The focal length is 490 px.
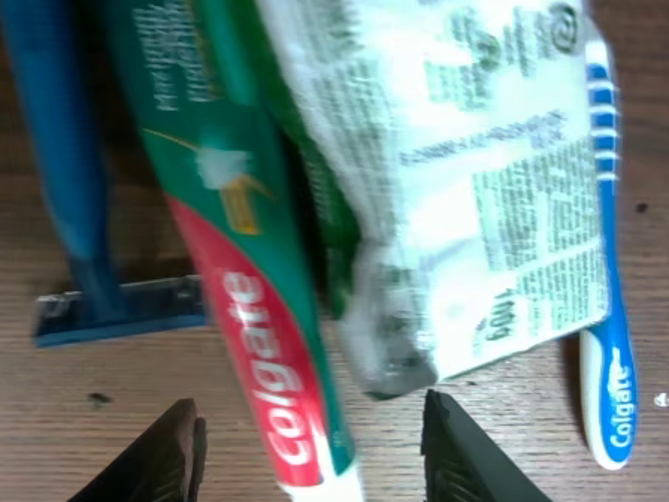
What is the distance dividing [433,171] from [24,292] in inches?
3.93

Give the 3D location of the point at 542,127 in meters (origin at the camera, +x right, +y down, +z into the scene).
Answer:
(0.034, -0.020, 0.083)

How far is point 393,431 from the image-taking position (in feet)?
0.443

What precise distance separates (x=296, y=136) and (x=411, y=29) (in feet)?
0.082

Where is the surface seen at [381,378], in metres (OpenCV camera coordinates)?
(0.009, 0.025, 0.096)

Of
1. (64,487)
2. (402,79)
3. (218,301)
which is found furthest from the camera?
(64,487)

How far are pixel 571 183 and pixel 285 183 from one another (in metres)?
0.051

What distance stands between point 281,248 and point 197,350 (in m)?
0.043

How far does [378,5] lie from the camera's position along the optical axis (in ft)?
0.238

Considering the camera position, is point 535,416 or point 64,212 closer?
point 64,212

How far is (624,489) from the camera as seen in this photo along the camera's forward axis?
0.490ft

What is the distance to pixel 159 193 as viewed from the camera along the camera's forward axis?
10.9 cm

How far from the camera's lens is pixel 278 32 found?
0.243 feet

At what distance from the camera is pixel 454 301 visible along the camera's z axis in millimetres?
90

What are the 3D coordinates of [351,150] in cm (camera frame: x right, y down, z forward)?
(0.3, -1.7, 8.0)

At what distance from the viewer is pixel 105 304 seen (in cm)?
10.0

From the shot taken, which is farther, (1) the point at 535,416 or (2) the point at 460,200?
(1) the point at 535,416

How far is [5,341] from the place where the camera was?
0.378 ft

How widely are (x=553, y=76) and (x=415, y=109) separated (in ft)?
0.076

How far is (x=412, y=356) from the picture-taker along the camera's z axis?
9.3cm

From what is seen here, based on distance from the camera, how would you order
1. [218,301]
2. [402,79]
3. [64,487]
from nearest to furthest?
[402,79]
[218,301]
[64,487]

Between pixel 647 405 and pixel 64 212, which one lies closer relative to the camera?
pixel 64 212

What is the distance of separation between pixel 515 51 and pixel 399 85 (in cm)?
1.9
